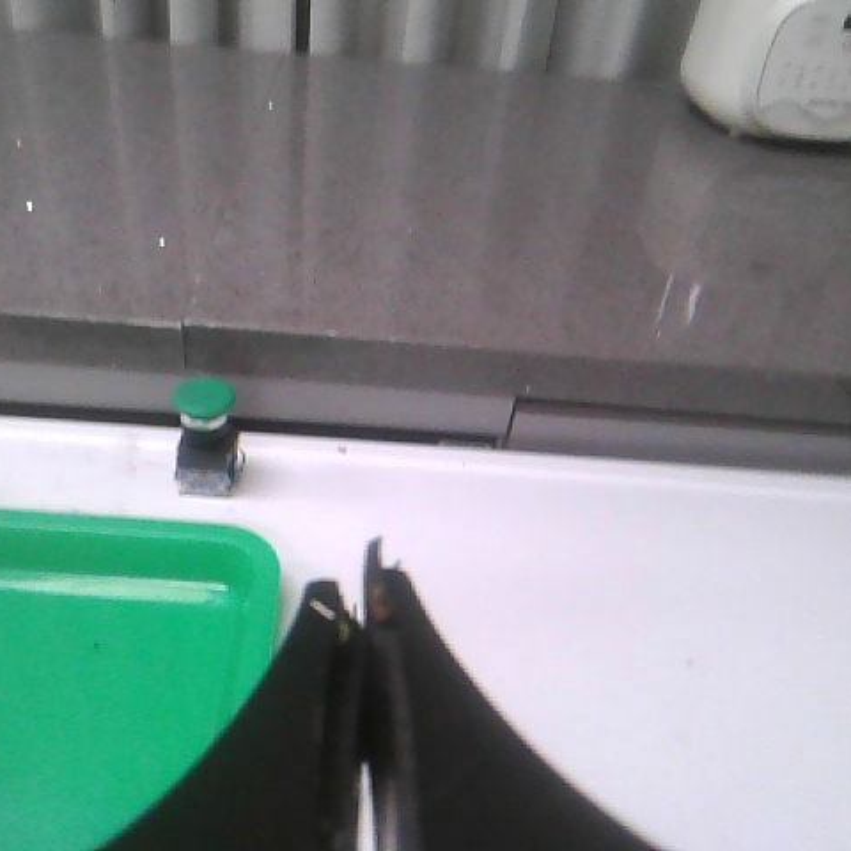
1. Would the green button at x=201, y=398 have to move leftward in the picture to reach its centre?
no
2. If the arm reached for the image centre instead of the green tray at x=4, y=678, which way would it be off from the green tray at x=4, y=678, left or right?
right
